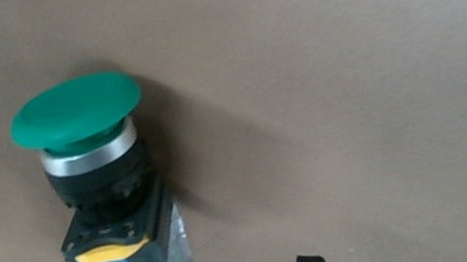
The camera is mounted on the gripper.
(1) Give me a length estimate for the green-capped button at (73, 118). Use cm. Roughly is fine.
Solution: Around 4 cm long.
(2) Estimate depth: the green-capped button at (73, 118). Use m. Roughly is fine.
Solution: Roughly 0.15 m.
